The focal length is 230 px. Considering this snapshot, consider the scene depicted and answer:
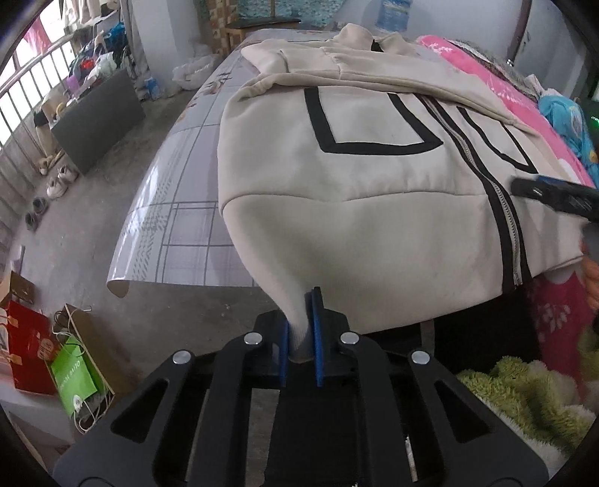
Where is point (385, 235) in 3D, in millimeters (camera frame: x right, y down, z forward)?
(51, -2, 131)

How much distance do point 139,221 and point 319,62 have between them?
0.950 ft

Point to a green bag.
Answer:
(75,378)

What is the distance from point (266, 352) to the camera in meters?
0.074

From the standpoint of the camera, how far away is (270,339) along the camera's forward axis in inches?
3.16

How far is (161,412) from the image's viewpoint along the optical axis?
40 millimetres

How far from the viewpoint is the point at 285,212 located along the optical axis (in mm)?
125

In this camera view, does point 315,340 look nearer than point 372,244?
Yes

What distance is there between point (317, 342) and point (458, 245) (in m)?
0.122

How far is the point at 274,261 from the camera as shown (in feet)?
0.373

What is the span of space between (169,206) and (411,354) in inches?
6.85

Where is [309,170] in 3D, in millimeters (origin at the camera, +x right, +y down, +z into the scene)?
(6, -47, 153)

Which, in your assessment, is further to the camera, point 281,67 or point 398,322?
point 281,67

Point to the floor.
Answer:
[93,232]

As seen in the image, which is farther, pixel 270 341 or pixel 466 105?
pixel 466 105

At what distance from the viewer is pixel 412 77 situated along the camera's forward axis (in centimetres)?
25.3

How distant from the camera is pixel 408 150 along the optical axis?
0.172m

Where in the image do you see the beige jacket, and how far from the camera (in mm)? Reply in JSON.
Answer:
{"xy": [374, 210], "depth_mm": 136}

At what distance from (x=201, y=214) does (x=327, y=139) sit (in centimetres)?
11.6

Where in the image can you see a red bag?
(26, 348)

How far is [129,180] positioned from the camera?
0.805 meters
